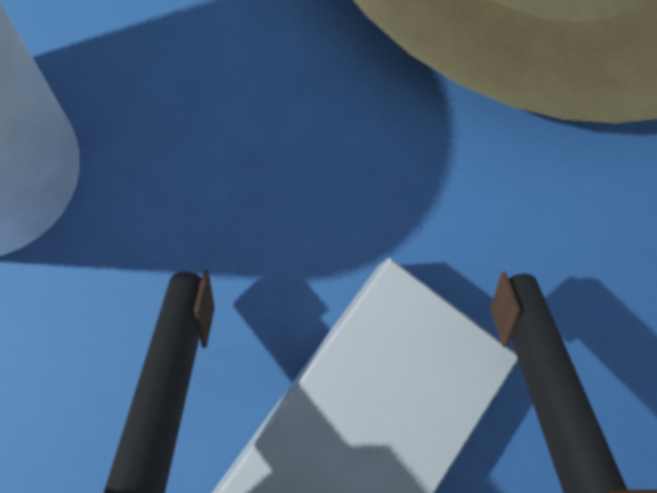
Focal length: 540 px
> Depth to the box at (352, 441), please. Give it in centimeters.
approximately 14.7 cm
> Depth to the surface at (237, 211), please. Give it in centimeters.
approximately 17.5 cm
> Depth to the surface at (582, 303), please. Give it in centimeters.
approximately 18.0 cm
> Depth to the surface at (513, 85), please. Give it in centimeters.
approximately 17.3 cm
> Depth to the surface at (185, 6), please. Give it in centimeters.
approximately 18.5 cm
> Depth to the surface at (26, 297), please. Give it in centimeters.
approximately 16.5 cm
